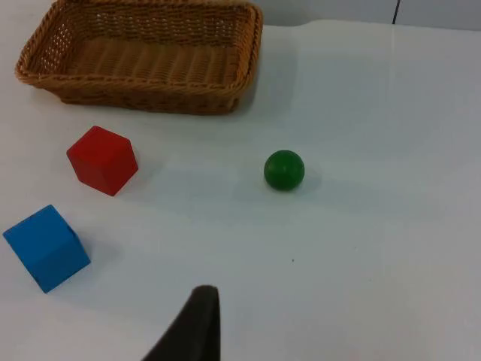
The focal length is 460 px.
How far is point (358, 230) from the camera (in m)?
0.472
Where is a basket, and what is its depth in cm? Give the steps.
Position in the image: (135, 98)
Edges: (19, 57), (258, 57)
Size in pixels = 258 − 19 = 239 px
Physical size ≈ 30.6 cm
Depth = focal length × physical size / size in pixels = 460 × 30.6 / 239 = 58.9 cm
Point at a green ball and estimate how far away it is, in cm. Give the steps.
Position in the image: (284, 169)
Edges: (284, 150), (284, 191)
Size in pixels = 191 − 150 = 41 px
Physical size ≈ 4.5 cm
Depth = focal length × physical size / size in pixels = 460 × 4.5 / 41 = 50.5 cm
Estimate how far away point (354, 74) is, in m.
0.641
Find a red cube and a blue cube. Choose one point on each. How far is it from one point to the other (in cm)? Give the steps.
Red cube: pixel (103, 159), depth ≈ 47.7 cm
Blue cube: pixel (46, 246), depth ≈ 41.0 cm
Offset across the image ≈ 8.7 cm
Depth offset = 47.7 − 41.0 = 6.7 cm
Straight-line distance = √(offset across the image² + depth offset²) = √(8.7² + 6.7²) = 11.0 cm
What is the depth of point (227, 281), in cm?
43.8
